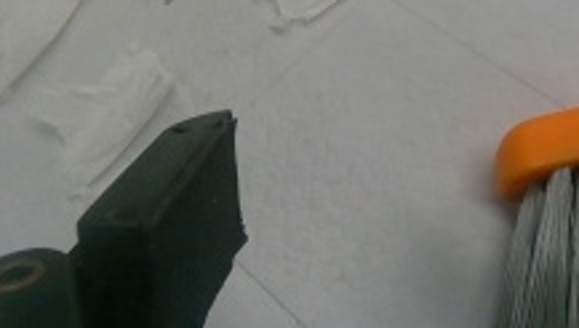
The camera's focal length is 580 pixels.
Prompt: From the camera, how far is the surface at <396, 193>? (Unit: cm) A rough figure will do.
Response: approx. 15 centimeters

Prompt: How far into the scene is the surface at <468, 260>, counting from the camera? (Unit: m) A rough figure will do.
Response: approx. 0.14 meters

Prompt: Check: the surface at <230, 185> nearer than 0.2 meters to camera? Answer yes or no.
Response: yes

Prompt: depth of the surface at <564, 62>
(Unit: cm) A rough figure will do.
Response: approx. 16 centimeters

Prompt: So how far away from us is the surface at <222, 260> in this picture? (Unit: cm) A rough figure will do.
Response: approx. 9 centimeters

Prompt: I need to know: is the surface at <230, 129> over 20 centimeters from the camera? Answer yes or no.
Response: no

